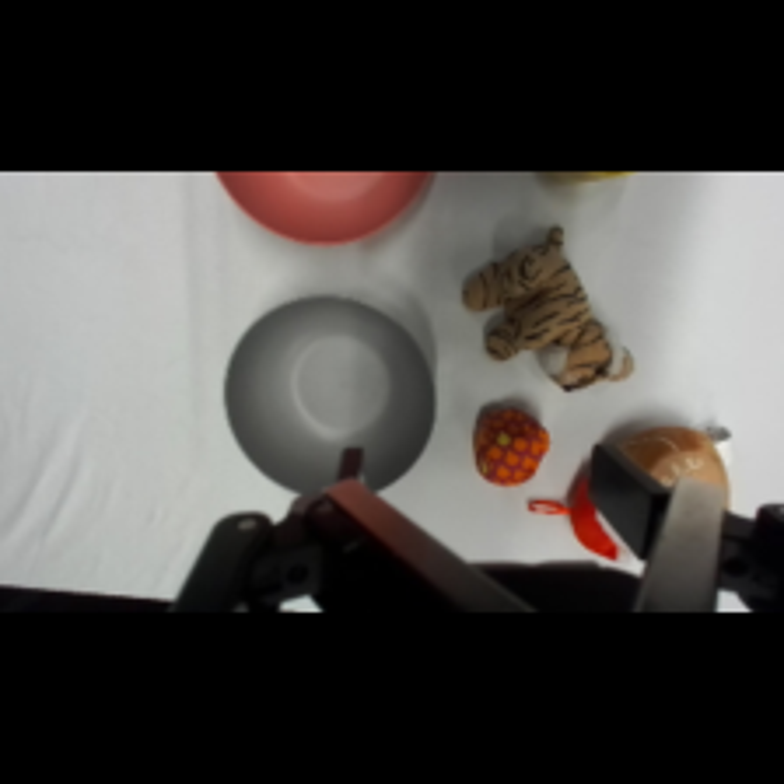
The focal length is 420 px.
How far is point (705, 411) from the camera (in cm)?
39.3
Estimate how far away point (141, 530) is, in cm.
46.2
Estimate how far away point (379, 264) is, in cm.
37.7
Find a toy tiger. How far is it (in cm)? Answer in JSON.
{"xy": [544, 313], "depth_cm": 31.4}
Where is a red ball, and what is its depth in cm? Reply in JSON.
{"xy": [509, 446], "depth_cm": 35.9}
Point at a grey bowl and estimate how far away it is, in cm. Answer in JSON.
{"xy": [330, 390], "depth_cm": 40.9}
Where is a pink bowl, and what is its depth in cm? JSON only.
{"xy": [323, 197], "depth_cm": 36.4}
